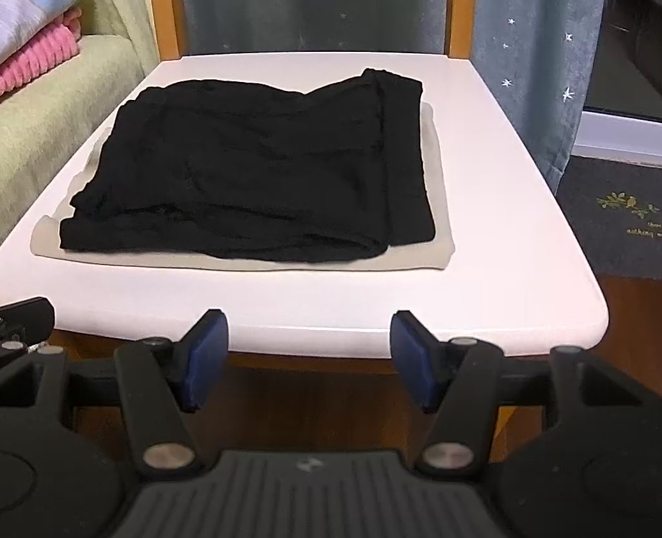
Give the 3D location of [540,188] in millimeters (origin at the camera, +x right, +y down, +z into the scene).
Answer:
(151, -54, 315)

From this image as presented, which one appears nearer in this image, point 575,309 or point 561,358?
point 561,358

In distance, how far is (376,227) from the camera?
0.249 m

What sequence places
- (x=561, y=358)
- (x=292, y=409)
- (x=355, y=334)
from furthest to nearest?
(x=292, y=409) > (x=355, y=334) > (x=561, y=358)

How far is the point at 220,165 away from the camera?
0.275 m

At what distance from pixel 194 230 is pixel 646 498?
242 millimetres

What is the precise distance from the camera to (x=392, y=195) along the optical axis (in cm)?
26.3

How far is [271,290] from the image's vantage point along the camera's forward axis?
253 millimetres

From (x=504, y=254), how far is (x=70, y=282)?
25.8 centimetres

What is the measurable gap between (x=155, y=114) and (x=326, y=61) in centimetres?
22.4

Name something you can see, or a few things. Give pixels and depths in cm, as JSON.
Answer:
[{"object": "dark doormat", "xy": [659, 225], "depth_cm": 86.9}, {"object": "folded black garment", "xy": [256, 173], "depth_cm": 27.0}, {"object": "white chair seat", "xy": [320, 301], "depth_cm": 24.9}, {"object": "folded beige garment", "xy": [438, 237], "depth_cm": 25.9}]

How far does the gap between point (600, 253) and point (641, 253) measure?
0.338 feet

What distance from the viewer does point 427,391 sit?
0.315ft

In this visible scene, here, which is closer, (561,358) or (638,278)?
(561,358)

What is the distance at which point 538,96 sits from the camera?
31.33 inches

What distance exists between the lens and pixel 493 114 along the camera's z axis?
1.281ft

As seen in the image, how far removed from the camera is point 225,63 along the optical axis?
1.568 feet

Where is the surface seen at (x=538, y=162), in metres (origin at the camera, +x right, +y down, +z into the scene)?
(0.407, -0.197, 0.852)
